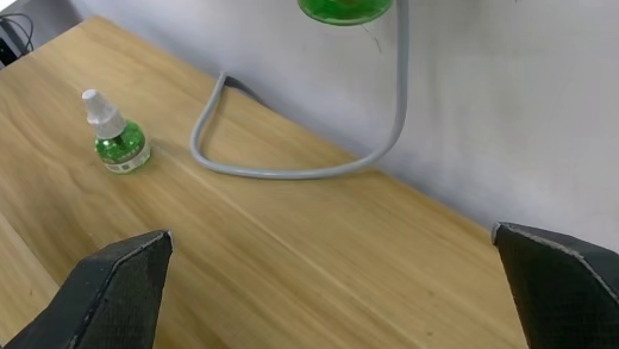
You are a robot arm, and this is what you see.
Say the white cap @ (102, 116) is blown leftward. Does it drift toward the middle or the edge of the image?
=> The edge
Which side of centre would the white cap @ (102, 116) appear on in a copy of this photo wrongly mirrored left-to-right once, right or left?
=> Right
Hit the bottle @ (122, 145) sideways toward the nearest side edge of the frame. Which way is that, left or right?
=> Left
